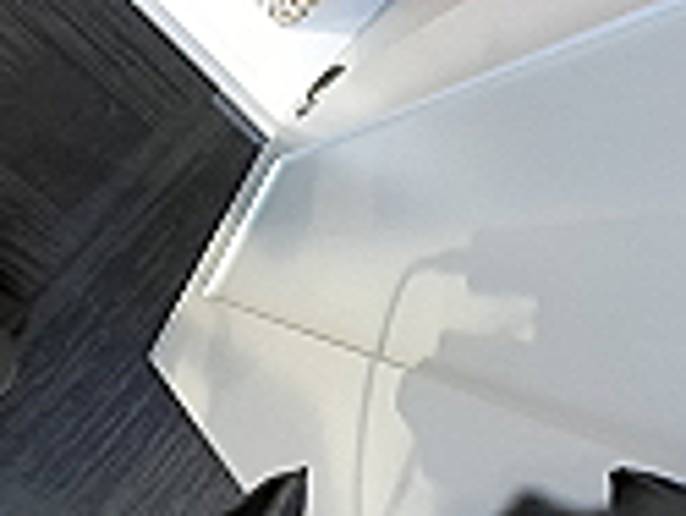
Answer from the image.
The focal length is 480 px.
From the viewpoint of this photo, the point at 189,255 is 76.6 centimetres away.
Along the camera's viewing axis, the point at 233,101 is 78.9 centimetres out.
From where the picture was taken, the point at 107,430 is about 71.8 centimetres away.
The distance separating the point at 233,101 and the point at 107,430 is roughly 53.6 centimetres.
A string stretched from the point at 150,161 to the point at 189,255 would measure 15.0 centimetres.
